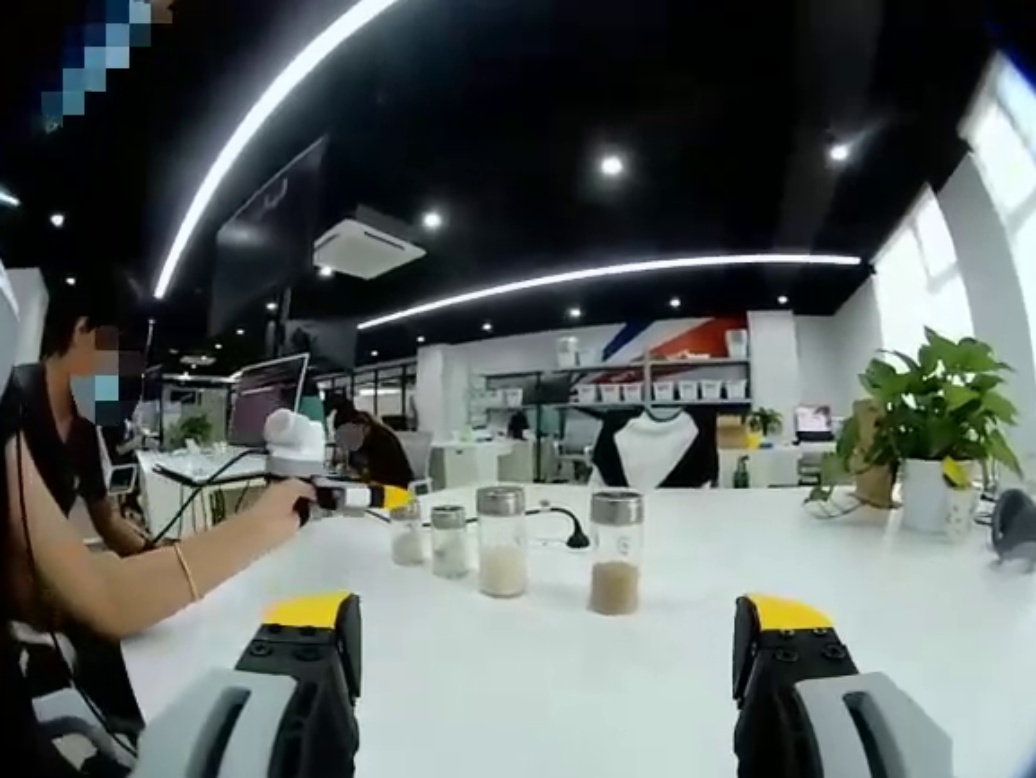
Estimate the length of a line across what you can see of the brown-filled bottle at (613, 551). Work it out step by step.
Actual span ~ 4.7 cm
Endpoints: (594, 551), (641, 552)
Apparent span = sqrt((641 - 594)**2 + (552 - 551)**2) = 47 px
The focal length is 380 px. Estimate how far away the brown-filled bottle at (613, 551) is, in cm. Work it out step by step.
Distance from the camera = focal length * actual span / apparent span = 380 * 4.7 / 47 = 38.0 cm
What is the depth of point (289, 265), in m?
0.587
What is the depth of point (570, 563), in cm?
50.9
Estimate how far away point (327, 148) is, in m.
0.549
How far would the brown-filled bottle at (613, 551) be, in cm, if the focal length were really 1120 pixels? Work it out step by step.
Distance from the camera = focal length * actual span / apparent span = 1120 * 4.7 / 47 = 112.0 cm
